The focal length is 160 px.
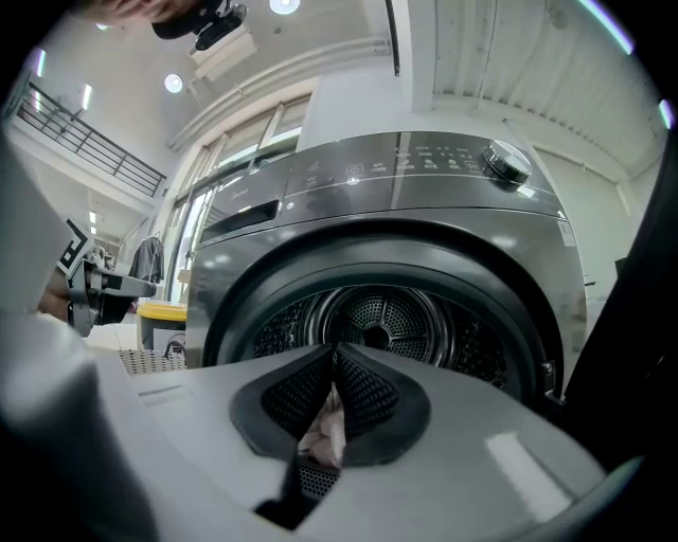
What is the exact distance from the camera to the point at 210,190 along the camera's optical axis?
7.412ft

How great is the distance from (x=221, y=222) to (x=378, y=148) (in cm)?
24.9

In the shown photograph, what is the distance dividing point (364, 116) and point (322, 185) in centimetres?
179.0

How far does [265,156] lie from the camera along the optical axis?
6.322ft

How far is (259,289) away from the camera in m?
0.162

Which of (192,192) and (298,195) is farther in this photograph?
(192,192)

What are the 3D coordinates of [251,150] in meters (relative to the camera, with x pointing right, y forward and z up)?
(-1.398, 2.199, 1.941)

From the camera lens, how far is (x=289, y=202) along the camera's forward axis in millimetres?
169

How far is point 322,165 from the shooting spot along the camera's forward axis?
0.573 feet

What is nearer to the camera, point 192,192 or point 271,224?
point 271,224

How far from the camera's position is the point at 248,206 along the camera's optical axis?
200 millimetres

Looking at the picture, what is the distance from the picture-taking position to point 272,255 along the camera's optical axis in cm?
15.8

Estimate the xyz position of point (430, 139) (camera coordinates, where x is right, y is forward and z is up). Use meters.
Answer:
(0.114, 0.144, 0.150)

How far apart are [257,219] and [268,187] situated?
4.8 cm

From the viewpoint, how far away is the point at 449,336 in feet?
1.304

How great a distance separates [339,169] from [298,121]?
310.0 cm

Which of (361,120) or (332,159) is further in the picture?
(361,120)

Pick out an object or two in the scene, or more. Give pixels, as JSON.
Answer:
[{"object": "crumpled pale pink cloth", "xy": [323, 436]}]
